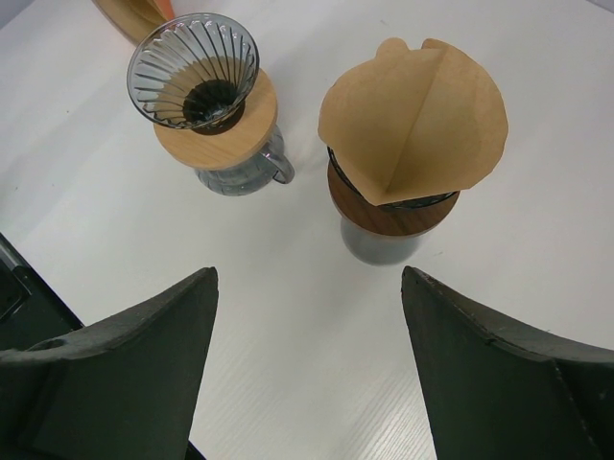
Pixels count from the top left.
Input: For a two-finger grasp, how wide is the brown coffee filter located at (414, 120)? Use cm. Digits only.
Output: 10.4
